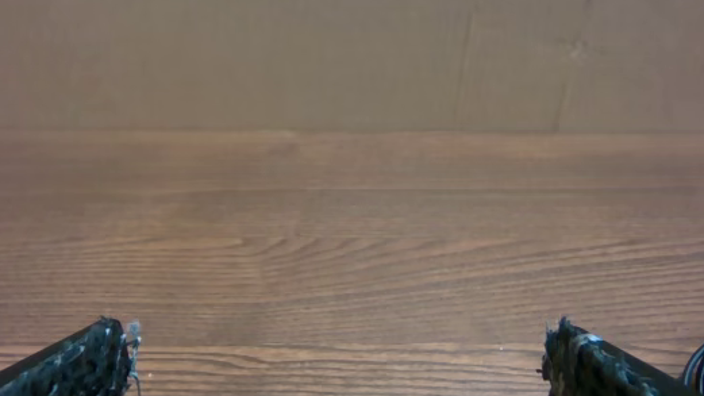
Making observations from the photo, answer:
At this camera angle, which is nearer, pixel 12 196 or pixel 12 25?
pixel 12 196

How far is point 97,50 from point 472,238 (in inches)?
20.35

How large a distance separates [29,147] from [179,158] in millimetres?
212

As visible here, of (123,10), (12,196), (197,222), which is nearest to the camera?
(197,222)

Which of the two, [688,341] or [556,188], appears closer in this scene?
[688,341]

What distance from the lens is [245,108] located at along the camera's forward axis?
598 millimetres

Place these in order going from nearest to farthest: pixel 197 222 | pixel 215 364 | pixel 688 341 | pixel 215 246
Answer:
pixel 215 364 → pixel 688 341 → pixel 215 246 → pixel 197 222

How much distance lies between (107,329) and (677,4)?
0.696 m

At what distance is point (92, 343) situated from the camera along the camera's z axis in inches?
3.24

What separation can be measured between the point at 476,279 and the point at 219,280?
0.208 metres

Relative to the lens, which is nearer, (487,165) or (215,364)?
(215,364)

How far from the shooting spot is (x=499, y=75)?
0.582 m

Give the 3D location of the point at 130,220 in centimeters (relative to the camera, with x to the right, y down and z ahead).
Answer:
(-21.6, 2.2, 42.4)

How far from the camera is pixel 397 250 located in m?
0.389

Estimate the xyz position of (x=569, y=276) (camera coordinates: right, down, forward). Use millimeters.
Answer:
(179, 64, 364)

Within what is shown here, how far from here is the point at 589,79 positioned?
1.928 feet

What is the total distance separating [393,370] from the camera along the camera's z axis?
28.4 cm

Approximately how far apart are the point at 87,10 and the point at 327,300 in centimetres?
48.0

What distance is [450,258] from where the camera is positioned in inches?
15.02

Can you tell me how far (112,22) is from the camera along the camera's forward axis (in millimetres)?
538

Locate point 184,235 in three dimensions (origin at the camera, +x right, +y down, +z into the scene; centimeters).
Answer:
(-15.5, 3.5, 40.3)

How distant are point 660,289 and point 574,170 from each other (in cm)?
20.0

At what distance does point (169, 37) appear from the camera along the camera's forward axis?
1.798ft
